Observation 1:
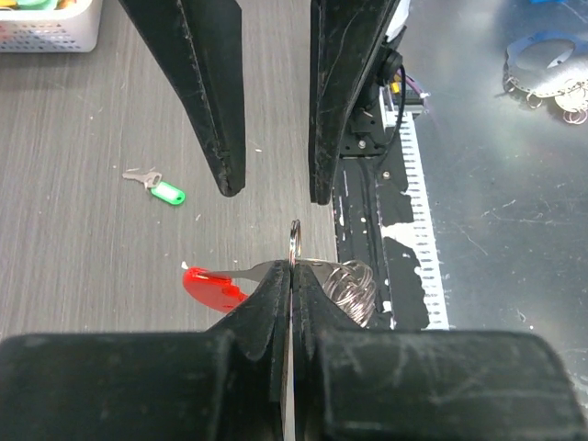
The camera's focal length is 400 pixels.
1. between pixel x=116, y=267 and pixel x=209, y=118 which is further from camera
pixel x=116, y=267
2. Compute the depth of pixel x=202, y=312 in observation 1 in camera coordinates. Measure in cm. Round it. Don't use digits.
forty-seven centimetres
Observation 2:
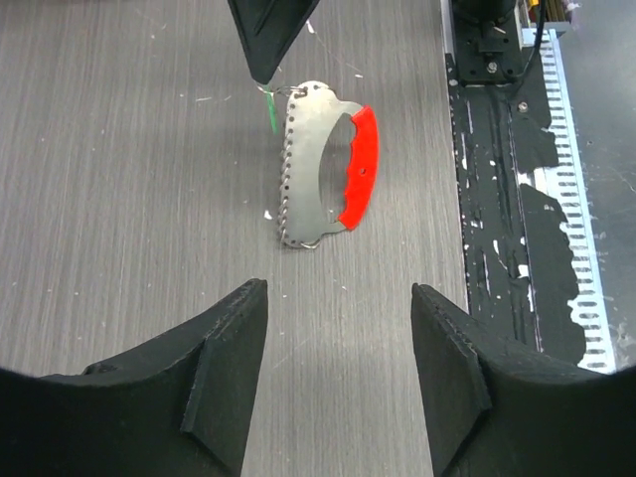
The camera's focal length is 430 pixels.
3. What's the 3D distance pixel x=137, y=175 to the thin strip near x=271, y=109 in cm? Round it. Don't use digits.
fifteen centimetres
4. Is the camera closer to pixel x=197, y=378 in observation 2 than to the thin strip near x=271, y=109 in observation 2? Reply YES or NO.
YES
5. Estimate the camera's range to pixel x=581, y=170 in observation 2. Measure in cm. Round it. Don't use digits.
forty-two centimetres
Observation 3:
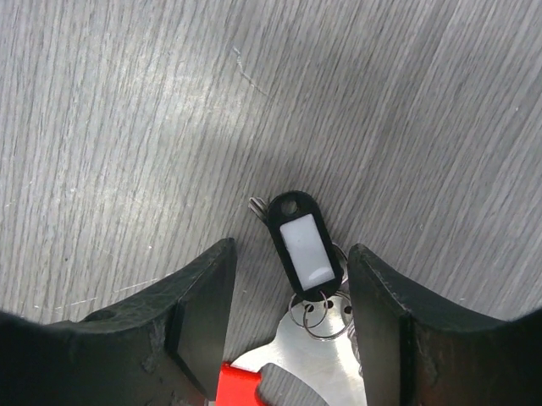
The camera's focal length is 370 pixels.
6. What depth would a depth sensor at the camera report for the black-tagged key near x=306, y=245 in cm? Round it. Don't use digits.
fifteen centimetres
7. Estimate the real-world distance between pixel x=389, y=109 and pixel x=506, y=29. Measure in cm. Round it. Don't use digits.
five centimetres
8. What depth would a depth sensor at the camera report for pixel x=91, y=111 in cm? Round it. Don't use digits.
fourteen centimetres
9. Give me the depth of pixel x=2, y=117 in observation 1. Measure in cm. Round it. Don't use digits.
fifty-five centimetres
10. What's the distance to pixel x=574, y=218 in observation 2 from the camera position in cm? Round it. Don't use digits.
forty-one centimetres
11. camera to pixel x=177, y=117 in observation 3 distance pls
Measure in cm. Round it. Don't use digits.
fourteen centimetres
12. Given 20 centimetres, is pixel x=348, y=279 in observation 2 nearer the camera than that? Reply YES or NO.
NO
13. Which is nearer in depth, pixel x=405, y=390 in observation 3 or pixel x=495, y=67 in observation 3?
pixel x=405, y=390 in observation 3
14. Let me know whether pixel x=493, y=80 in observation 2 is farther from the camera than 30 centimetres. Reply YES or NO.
YES
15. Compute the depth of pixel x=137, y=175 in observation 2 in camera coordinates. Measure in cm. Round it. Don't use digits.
forty-five centimetres
